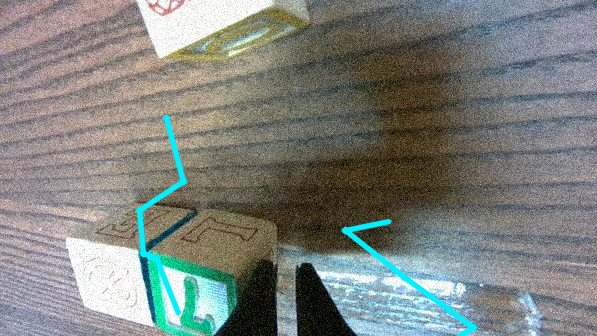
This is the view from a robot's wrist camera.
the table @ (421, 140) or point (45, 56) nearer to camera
the table @ (421, 140)
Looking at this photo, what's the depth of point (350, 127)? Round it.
It's about 9 cm away.
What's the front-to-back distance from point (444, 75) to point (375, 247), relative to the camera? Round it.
2 cm farther.
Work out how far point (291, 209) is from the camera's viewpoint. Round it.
Estimated at 10 cm.
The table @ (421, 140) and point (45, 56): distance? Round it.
About 14 cm.
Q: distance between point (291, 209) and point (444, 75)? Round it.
Around 6 cm, point to point.
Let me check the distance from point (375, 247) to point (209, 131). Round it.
About 7 cm apart.
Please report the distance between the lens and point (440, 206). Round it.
9 cm.
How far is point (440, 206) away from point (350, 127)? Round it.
roughly 4 cm
